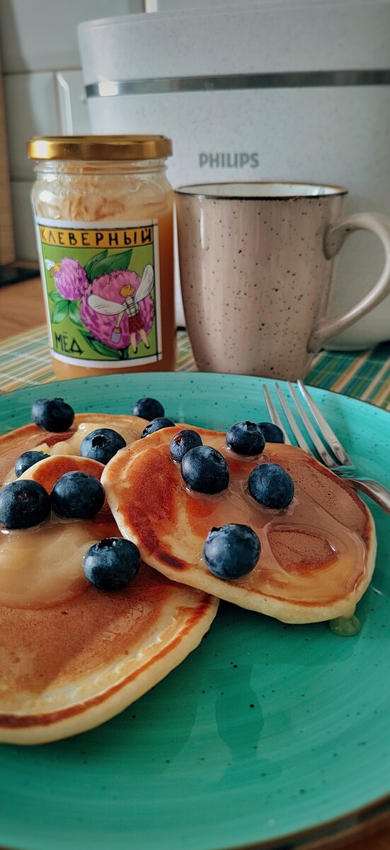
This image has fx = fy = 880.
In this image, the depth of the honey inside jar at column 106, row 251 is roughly 39 cm.
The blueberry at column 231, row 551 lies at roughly 28 cm from the camera.
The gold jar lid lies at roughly 38 cm from the camera.
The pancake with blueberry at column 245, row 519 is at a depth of 31 cm.
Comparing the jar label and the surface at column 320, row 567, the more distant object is the jar label.
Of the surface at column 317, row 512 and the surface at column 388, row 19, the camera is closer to the surface at column 317, row 512.
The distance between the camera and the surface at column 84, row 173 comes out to 39 cm.
